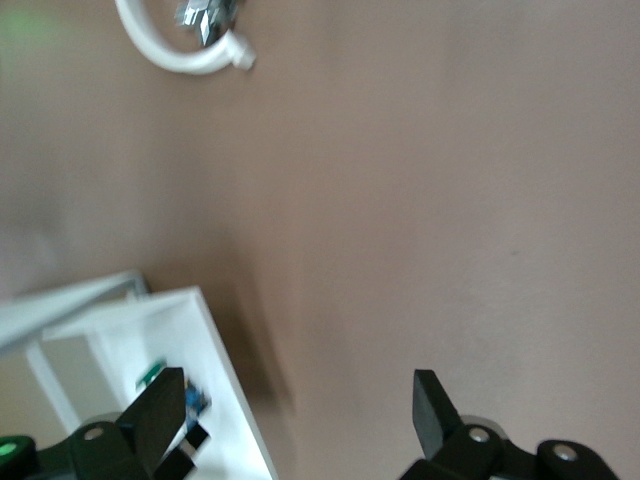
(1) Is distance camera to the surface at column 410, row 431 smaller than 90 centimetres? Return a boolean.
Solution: True
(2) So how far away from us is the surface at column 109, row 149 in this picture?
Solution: About 48.6 centimetres
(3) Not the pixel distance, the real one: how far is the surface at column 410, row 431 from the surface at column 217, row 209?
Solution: About 34.4 centimetres
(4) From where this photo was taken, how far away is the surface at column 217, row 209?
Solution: About 45.3 centimetres
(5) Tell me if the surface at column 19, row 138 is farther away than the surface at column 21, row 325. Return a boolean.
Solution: True
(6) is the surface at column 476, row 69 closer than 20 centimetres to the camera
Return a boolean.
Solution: False
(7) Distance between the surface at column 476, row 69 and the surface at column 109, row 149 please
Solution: About 43.1 centimetres
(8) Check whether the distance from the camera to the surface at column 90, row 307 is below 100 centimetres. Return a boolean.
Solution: True
